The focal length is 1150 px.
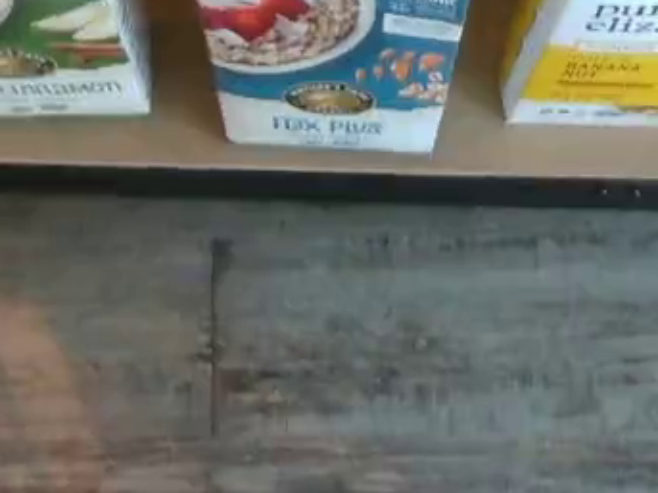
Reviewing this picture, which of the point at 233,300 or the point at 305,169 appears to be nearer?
the point at 305,169

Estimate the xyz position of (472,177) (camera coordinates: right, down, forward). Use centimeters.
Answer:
(8.9, -4.3, 71.1)

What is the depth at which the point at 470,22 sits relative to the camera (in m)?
0.724

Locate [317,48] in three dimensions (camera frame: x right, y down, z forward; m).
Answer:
(-0.006, -0.097, 0.576)

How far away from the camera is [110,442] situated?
2.425 ft

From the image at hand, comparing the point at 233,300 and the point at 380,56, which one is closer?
the point at 380,56

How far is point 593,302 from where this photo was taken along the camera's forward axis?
758 millimetres

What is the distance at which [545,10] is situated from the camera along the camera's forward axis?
0.579 m

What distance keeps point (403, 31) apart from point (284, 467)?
0.309 meters

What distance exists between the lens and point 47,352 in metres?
0.753

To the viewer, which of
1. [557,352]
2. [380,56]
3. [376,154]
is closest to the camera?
[380,56]

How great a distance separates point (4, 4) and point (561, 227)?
385 millimetres

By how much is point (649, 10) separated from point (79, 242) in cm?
40.2

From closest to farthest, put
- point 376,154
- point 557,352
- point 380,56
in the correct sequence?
point 380,56 < point 376,154 < point 557,352

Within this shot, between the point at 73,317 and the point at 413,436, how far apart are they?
233mm

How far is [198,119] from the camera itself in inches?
27.84

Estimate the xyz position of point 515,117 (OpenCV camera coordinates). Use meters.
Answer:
(0.113, -0.078, 0.699)

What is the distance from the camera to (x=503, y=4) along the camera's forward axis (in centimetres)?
72.6

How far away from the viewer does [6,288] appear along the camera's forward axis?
764 mm

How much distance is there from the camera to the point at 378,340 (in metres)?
0.752

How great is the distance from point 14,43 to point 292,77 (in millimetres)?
141

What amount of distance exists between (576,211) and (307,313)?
0.633 feet

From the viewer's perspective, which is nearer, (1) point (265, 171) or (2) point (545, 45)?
(2) point (545, 45)
